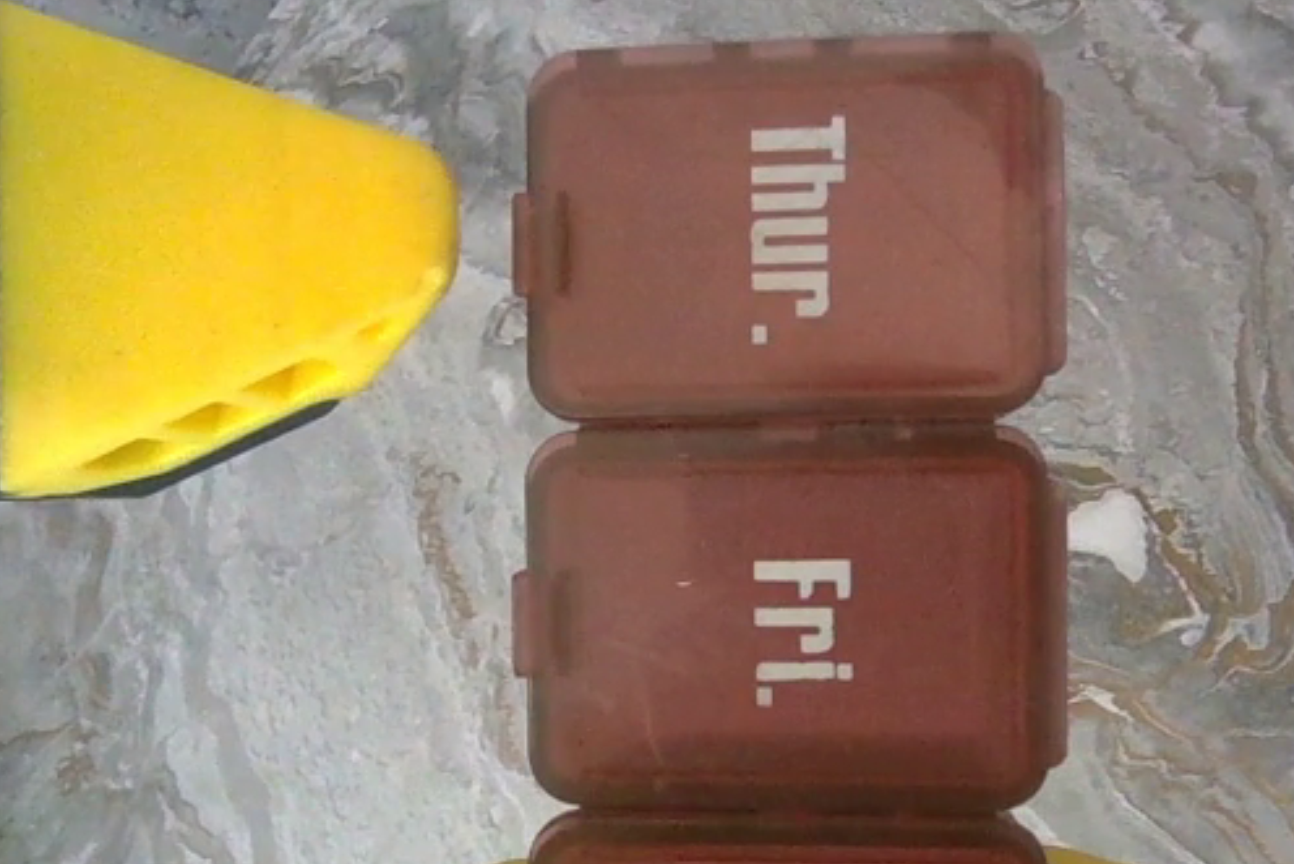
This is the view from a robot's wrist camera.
Width across the cap at (802, 228), please.

About 0.03 metres.

What's the span of the cap at (802, 228) along its longest direction?

About 0.04 metres.

